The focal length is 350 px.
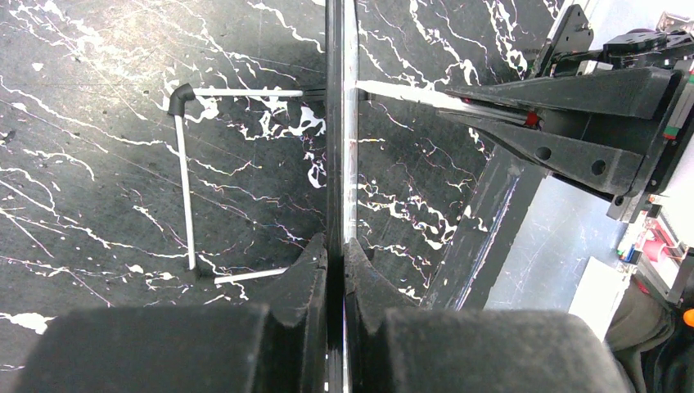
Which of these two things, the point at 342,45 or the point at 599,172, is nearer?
the point at 342,45

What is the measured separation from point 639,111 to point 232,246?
278mm

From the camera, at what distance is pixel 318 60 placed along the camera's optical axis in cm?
30.7

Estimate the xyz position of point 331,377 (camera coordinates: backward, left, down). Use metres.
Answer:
(-0.123, 0.003, 0.062)

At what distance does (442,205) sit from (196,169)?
275 mm

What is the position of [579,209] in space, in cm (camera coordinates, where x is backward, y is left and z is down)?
(-59.1, -40.3, 1.5)

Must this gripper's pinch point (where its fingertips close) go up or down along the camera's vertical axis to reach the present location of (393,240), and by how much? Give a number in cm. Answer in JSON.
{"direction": "down", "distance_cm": 2.6}

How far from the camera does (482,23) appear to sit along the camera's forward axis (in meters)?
0.400

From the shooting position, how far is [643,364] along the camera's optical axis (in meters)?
0.727

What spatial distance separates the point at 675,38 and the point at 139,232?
53.2 centimetres

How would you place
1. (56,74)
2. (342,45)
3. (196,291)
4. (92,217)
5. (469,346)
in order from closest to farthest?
1. (469,346)
2. (342,45)
3. (56,74)
4. (92,217)
5. (196,291)

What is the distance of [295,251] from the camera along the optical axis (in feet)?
1.080

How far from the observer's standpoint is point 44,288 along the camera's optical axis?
23.7 cm

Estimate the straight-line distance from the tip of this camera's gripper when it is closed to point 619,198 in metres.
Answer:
0.152

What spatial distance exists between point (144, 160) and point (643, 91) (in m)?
0.296

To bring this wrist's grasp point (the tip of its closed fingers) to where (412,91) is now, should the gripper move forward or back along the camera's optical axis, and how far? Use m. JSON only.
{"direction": "forward", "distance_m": 0.096}

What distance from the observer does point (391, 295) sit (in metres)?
0.083

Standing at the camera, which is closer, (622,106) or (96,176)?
(622,106)

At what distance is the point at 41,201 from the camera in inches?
8.94

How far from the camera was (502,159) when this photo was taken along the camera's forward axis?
0.461m

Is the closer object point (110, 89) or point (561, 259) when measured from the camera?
point (110, 89)

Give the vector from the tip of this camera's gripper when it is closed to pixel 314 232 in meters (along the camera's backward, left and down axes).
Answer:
(-0.186, 0.022, 0.013)

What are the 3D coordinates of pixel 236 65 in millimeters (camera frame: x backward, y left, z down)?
(-273, 81, -104)

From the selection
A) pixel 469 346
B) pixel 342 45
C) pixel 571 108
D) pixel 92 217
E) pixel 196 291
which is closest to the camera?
pixel 469 346

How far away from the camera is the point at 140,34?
0.782 feet

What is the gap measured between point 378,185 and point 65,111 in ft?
0.855

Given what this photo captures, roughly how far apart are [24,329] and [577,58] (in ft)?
2.016
